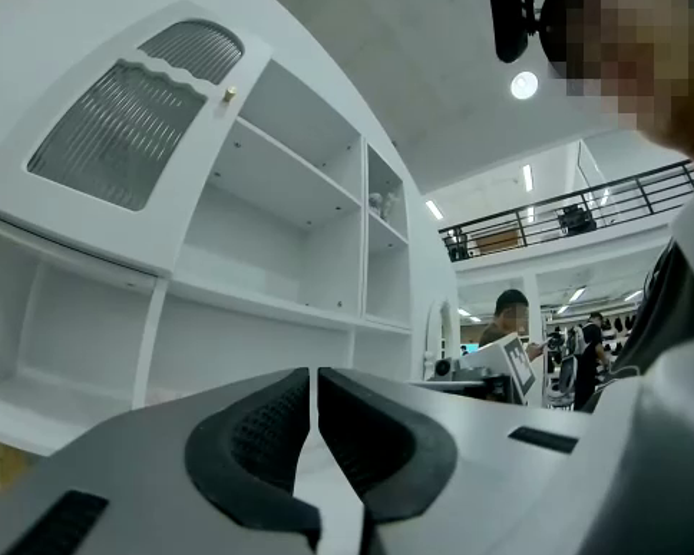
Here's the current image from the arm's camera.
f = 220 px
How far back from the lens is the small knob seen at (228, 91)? Estimated at 277 millimeters.
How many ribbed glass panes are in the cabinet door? Two panes
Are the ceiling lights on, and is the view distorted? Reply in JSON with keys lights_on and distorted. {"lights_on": true, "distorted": true}
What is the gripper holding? The gripper isn't holding anything.
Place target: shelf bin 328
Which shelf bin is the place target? The place target is shelf bin 328.
